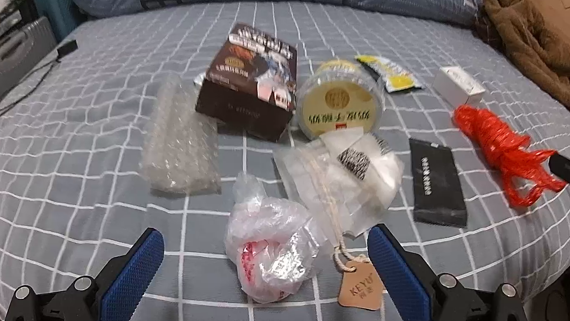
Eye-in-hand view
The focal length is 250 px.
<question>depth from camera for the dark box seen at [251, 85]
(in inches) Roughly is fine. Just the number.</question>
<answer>9</answer>
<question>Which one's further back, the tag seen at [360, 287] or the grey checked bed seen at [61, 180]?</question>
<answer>grey checked bed</answer>
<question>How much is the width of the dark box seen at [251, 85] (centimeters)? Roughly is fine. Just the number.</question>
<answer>9</answer>
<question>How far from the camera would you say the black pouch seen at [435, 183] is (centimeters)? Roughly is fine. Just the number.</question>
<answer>22</answer>
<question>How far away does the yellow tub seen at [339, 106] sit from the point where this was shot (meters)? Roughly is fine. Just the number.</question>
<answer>0.23</answer>
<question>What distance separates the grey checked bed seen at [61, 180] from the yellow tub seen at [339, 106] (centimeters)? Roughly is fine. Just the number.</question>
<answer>32</answer>
